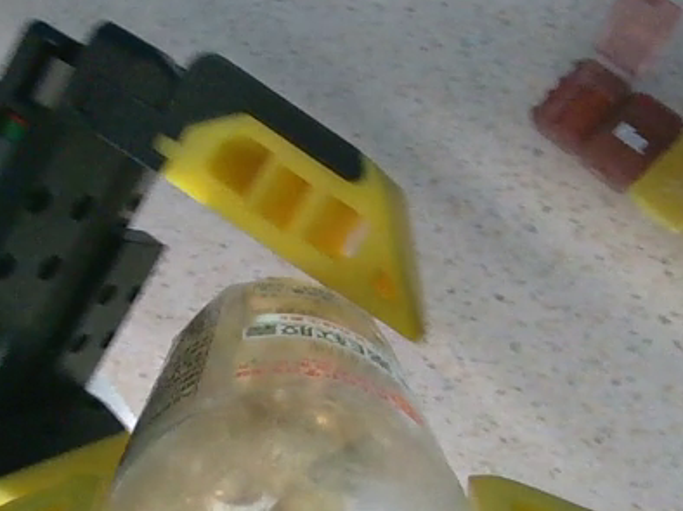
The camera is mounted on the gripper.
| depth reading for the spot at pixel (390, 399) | 97 mm |
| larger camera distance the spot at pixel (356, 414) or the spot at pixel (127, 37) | the spot at pixel (127, 37) |
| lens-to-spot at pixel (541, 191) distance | 340 mm |
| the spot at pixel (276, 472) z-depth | 73 mm |
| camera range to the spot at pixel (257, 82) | 129 mm |
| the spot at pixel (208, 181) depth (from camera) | 130 mm |
